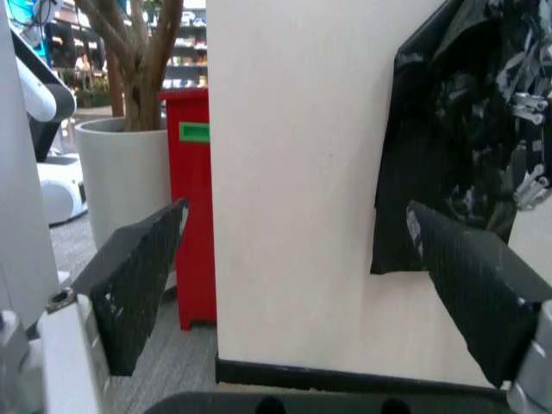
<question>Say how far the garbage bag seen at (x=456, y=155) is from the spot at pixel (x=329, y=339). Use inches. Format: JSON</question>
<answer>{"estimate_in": 17.3}</answer>
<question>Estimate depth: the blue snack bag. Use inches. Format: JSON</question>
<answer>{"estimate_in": null}</answer>
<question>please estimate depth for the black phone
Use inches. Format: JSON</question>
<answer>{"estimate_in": null}</answer>
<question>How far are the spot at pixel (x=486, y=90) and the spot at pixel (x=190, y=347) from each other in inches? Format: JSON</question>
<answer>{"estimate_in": 35.3}</answer>
